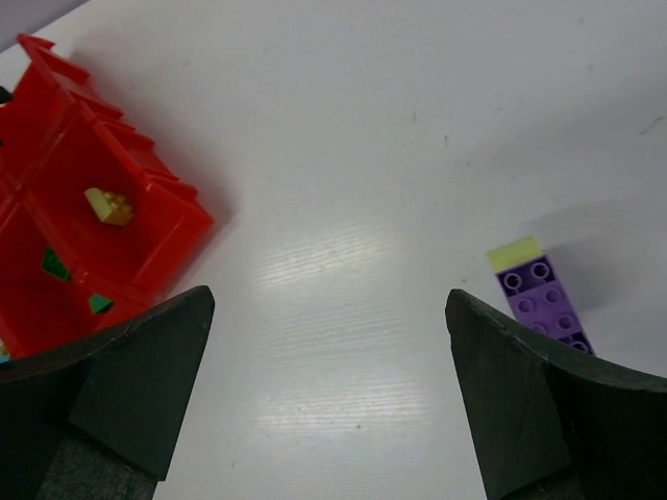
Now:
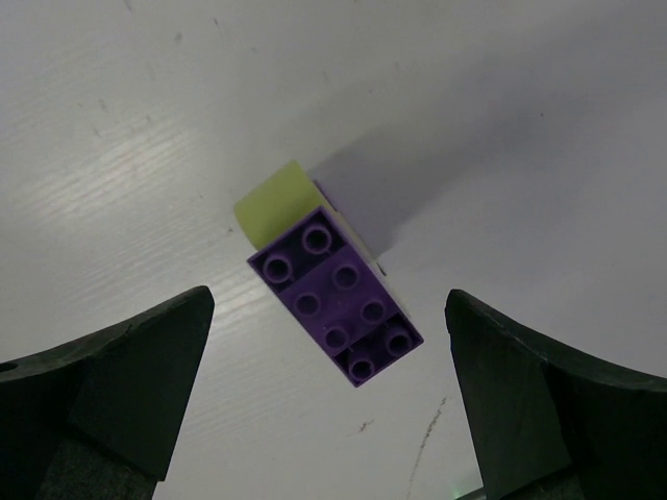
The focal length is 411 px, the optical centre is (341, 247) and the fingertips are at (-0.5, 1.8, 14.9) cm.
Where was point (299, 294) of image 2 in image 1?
[521, 299]
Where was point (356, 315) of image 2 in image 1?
[553, 321]
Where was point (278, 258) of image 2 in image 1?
[514, 275]
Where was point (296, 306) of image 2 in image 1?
[517, 306]
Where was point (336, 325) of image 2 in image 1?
[539, 323]
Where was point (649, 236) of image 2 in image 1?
out of view
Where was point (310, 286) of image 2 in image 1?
[529, 296]
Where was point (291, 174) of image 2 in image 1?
[528, 242]
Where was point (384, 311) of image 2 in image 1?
[572, 324]
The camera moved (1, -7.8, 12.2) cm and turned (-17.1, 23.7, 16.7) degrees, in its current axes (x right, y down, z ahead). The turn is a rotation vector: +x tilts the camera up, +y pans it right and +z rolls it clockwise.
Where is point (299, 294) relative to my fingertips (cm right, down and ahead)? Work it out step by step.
Match in image 1: (521, 299)
Lens distortion: small
Without the rotation = (521, 299) rotated by (17.1, -23.7, -16.7) degrees = (333, 149)
Parallax in y = 149 - 294 = -145 px
Pixels from centre = 149 - 247 = -98 px
Depth = (focal length * move down - pixels from centre * move ahead) / parallax = (411 * (-7.8) - (-98) * 12.2) / (-145) = (-3205.8 - (-1195.6)) / (-145) = -2010.2 / (-145) = 13.9 cm
Right of the camera = (x - centre x) * depth / focal length = (299 - 341) * 13.9 / 411 = -1.4 cm
Down from the camera = (y - centre y) * depth / focal length = (294 - 247) * 13.9 / 411 = 1.6 cm
Offset = (right, down, depth) - fingertips = (-1.4, 1.6, 13.9) - (-0.5, 1.8, 14.9) = (-0.9, -0.2, -1.0) cm
Between the fingers? yes
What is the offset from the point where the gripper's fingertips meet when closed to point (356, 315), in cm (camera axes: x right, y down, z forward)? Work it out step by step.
Match in image 1: (553, 321)
Lens distortion: small
Without the rotation = (553, 321) rotated by (17.1, -23.7, -16.7) degrees = (362, 162)
Parallax in y = 162 - 315 = -153 px
Pixels from centre = 162 - 247 = -85 px
Depth = (focal length * move down - pixels from centre * move ahead) / parallax = (411 * (-7.8) - (-85) * 12.2) / (-153) = (-3205.8 - (-1037)) / (-153) = -2168.8 / (-153) = 14.2 cm
Right of the camera = (x - centre x) * depth / focal length = (356 - 341) * 14.2 / 411 = 0.5 cm
Down from the camera = (y - centre y) * depth / focal length = (315 - 247) * 14.2 / 411 = 2.3 cm
Offset = (right, down, depth) - fingertips = (0.5, 2.3, 14.2) - (-0.5, 1.8, 14.9) = (1.0, 0.5, -0.7) cm
Between the fingers? yes
